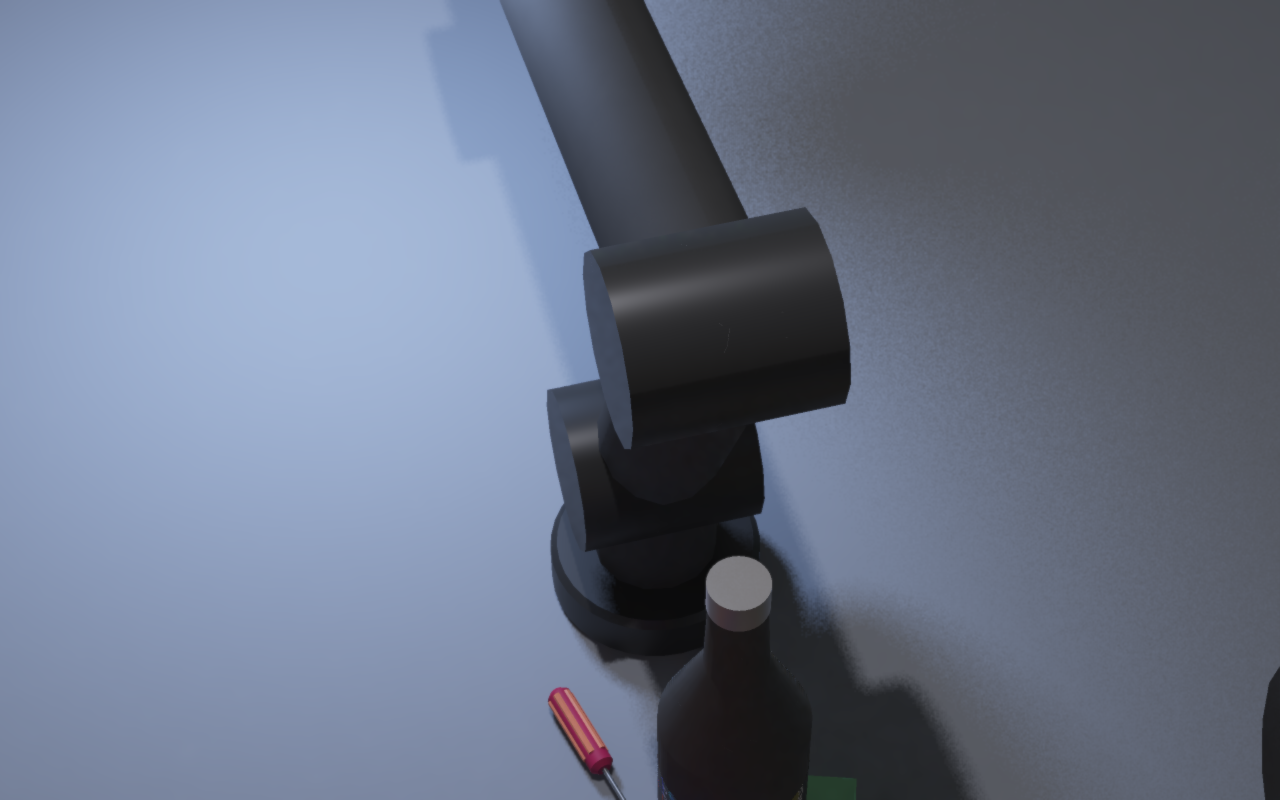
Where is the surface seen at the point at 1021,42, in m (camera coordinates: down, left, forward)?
(-0.254, -0.271, 1.807)

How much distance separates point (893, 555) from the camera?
1.53m

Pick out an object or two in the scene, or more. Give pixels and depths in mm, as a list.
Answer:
- bottle (734, 703): 1200 mm

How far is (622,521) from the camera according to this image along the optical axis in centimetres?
139.6

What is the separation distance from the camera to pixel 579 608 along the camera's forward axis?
4.851 ft

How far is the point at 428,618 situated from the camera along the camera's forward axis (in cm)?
150.7

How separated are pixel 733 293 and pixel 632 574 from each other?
37.2 cm

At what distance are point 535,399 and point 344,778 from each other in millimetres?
291

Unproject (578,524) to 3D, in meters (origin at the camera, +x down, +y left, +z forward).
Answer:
(0.069, 0.034, 1.420)

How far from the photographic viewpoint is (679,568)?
1.47 metres

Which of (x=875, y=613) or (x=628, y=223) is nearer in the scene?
(x=628, y=223)

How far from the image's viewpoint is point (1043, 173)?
1.73 m

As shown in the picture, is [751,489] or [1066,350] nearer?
[751,489]

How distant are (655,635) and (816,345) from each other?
1.225ft

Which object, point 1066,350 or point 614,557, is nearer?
point 614,557

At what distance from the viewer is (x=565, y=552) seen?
149.3 centimetres

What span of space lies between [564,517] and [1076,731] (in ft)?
1.06

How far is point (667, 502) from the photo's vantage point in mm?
1392
